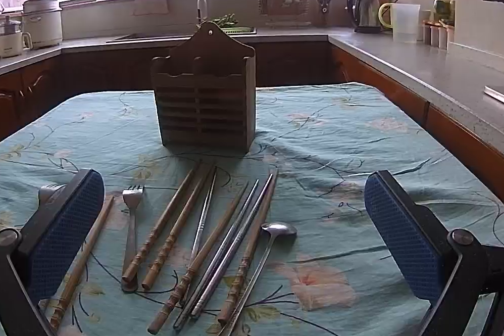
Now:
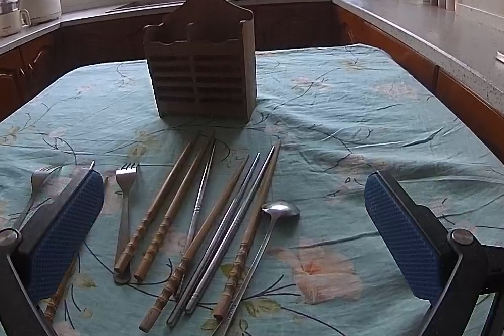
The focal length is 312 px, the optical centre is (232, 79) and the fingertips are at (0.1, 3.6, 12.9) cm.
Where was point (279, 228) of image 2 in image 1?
[277, 245]
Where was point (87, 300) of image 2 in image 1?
[95, 306]
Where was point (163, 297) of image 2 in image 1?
[170, 303]
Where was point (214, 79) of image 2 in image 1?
[217, 111]
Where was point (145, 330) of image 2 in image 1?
[153, 333]
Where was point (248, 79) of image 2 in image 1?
[248, 112]
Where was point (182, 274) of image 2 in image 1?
[188, 283]
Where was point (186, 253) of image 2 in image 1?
[190, 265]
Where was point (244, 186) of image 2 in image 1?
[244, 208]
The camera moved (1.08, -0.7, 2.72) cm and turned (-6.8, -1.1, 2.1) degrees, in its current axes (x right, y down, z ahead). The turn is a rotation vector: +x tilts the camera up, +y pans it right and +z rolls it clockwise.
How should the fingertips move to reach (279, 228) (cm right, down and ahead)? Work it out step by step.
Match in image 1: (277, 245)
Lens distortion: too large to triangulate
Depth ≈ 22.6 cm
Right of the camera ≈ 3.7 cm
Down from the camera ≈ 11.8 cm
Offset = (right, down, depth) − fingertips = (3.7, 11.8, 22.6) − (0.1, 3.6, 12.9) = (3.6, 8.2, 9.7) cm
Between the fingers? no
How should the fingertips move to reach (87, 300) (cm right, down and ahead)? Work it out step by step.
Match in image 1: (95, 306)
Lens distortion: large, but it mostly cancels out here
With the camera's turn undone = (95, 306) rotated by (6.8, 1.1, -2.1) degrees = (119, 256)
Disparity in y = 256 − 300 = -44 px
Pixels from centre = 256 − 79 = 177 px
Depth = (focal length × move down − pixels from centre × move ahead) ÷ disparity = (312 × (-0.7) − 177 × 2.72) ÷ (-44) = (-218.4 − 481.44) ÷ (-44) = -699.84 ÷ (-44) = 15.9 cm
Right of the camera ≈ -10.1 cm
Down from the camera ≈ 15.5 cm
Offset = (right, down, depth) − fingertips = (-10.1, 15.5, 15.9) − (0.1, 3.6, 12.9) = (-10.2, 11.9, 3.0) cm
Between the fingers? no
